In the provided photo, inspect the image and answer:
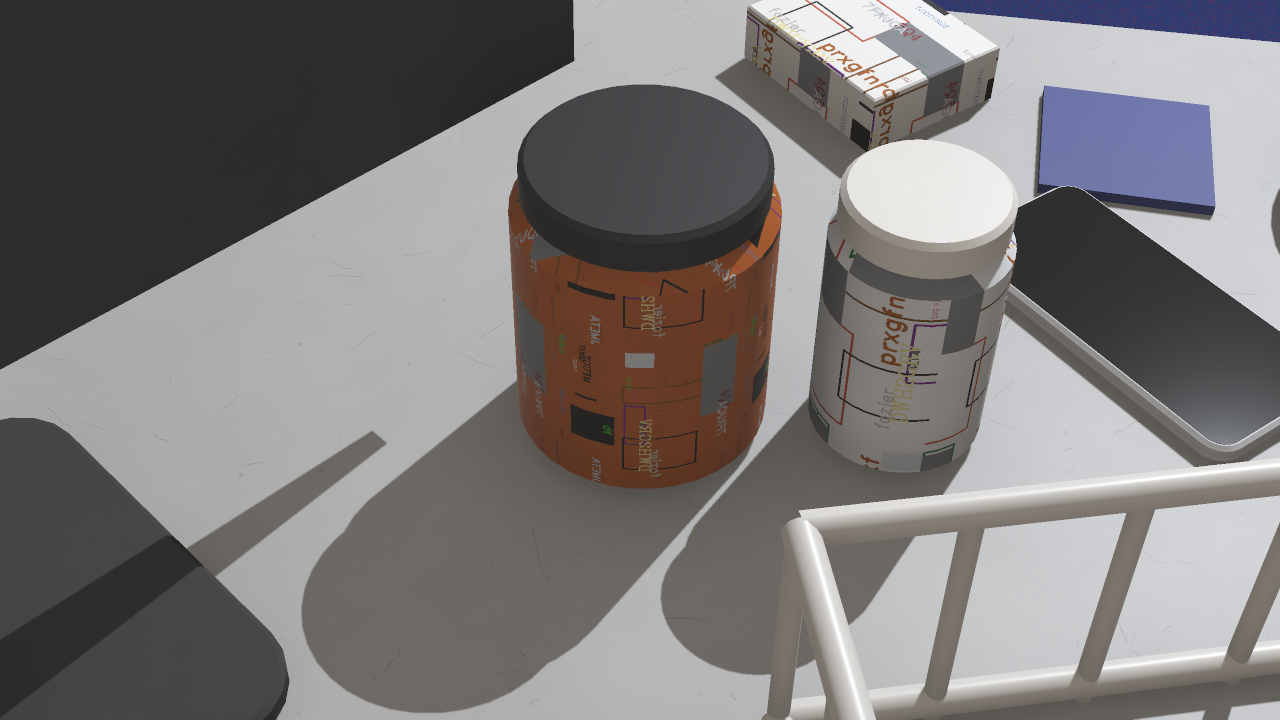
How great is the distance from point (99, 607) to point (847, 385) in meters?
0.253

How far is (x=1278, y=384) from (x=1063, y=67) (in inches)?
8.46

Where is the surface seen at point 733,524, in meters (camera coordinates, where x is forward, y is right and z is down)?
(0.588, 0.032, 0.056)

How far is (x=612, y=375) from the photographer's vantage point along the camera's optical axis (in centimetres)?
55.5

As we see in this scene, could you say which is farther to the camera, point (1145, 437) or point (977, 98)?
point (977, 98)

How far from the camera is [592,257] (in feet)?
1.732

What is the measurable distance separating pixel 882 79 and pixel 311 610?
0.333 meters

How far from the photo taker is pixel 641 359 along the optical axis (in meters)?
0.548

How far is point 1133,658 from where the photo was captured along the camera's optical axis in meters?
0.536

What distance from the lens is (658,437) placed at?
1.883 ft

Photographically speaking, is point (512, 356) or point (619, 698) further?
point (512, 356)

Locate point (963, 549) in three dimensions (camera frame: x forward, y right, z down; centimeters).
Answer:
(47.5, 8.9, 5.2)

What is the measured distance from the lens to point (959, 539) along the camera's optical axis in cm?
47.5

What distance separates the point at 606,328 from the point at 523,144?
0.215 feet

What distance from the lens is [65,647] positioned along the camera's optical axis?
1.759ft

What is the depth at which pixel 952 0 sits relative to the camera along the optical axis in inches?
94.21

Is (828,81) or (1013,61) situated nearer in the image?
(828,81)
